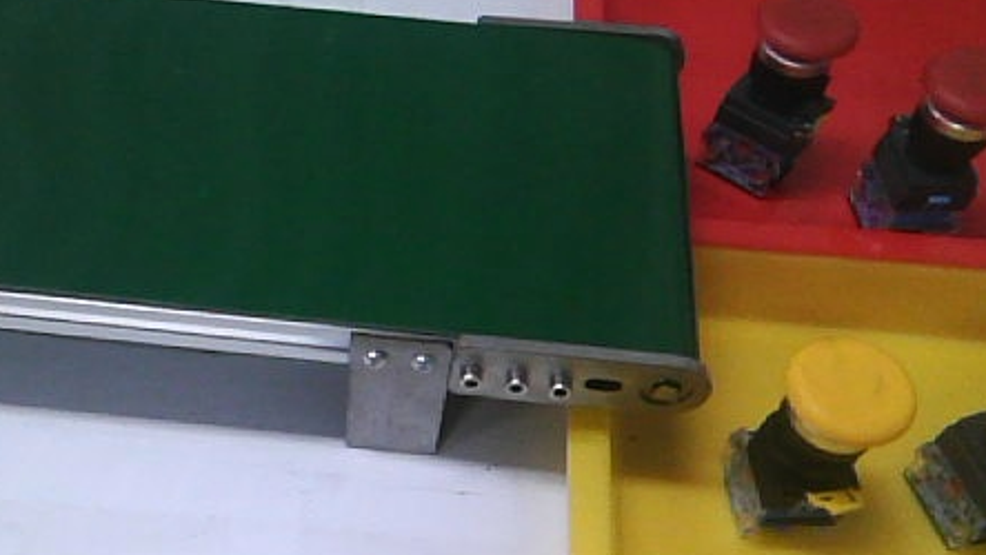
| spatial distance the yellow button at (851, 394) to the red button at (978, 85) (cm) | 15.2 |
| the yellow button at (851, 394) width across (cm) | 3.6 |
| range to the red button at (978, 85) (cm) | 39.3 |
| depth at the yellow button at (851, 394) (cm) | 32.4 |
